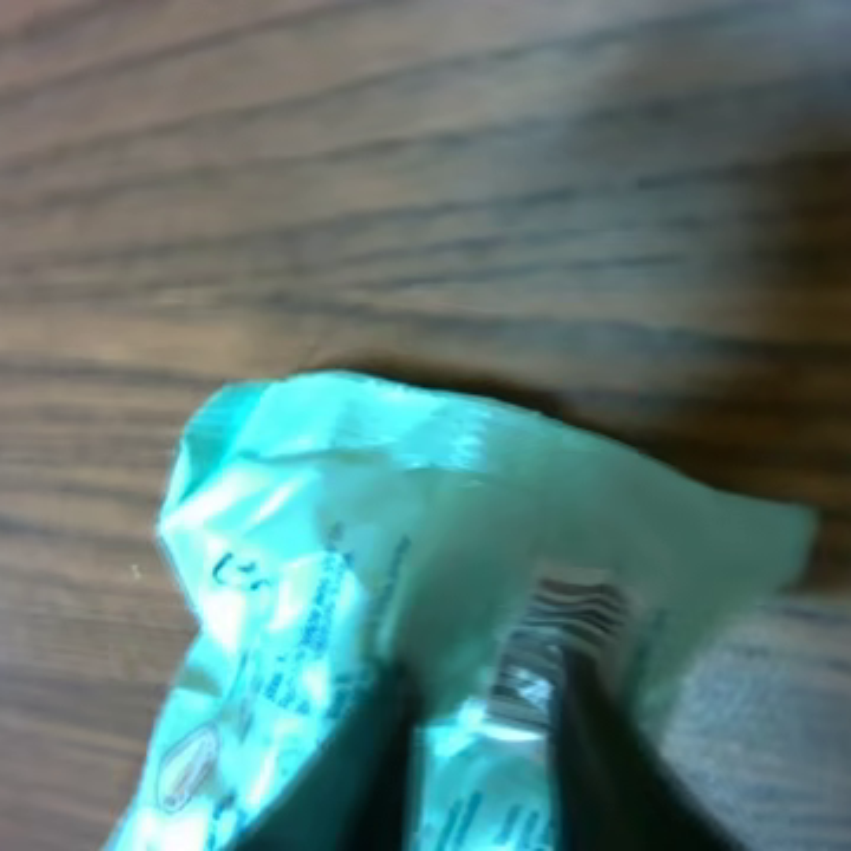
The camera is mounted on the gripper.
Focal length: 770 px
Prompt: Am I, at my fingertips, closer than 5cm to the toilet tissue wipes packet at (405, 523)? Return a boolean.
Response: True

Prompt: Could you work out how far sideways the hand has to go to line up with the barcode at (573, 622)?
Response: Right by 0.4in

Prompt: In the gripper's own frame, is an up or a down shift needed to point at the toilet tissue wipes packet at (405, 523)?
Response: Up

